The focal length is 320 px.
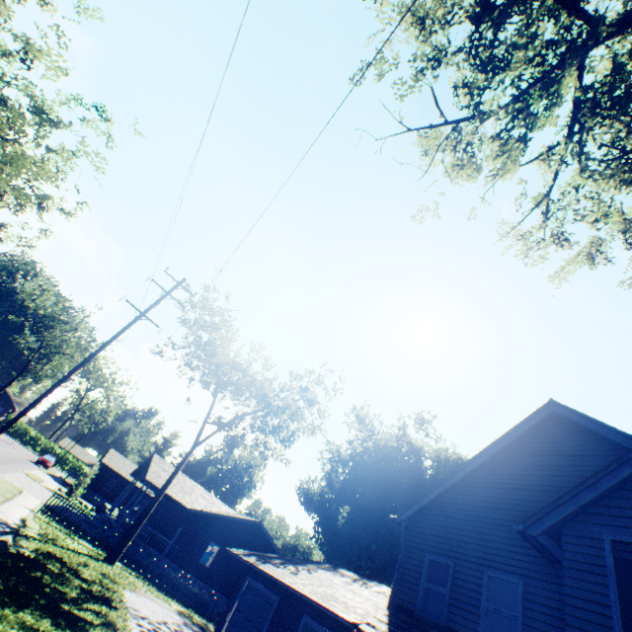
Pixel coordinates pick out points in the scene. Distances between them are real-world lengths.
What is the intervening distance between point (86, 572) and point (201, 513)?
46.9 ft

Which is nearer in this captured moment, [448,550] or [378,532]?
[448,550]

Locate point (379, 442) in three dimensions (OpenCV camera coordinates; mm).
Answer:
(8396, 16728, 41656)

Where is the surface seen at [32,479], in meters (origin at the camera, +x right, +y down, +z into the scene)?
(-25.70, 14.80, 28.61)

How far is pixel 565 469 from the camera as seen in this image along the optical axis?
365 inches

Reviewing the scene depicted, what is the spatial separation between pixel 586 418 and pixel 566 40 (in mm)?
9518

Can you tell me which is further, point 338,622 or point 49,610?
point 338,622

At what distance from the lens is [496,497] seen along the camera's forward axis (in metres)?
10.2

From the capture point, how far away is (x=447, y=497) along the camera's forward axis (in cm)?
1138

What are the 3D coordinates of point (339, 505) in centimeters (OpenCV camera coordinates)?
(289, 2354, 3934)

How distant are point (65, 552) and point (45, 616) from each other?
825 cm

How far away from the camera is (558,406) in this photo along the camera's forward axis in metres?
10.3

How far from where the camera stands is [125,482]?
155 feet

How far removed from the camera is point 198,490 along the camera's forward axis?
30.7 m

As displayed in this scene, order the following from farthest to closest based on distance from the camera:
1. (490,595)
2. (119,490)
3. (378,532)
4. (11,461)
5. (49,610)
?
(119,490), (378,532), (11,461), (490,595), (49,610)

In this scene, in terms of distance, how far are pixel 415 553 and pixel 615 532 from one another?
20.2ft

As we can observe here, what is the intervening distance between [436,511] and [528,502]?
3.13m

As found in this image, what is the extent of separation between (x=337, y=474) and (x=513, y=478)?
36261 mm

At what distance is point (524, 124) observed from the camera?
821 cm

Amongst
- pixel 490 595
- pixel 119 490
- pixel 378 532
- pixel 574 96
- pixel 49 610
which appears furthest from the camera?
pixel 119 490

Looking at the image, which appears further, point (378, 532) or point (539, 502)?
point (378, 532)

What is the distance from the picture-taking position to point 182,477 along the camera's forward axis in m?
30.4

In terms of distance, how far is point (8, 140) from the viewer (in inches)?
845
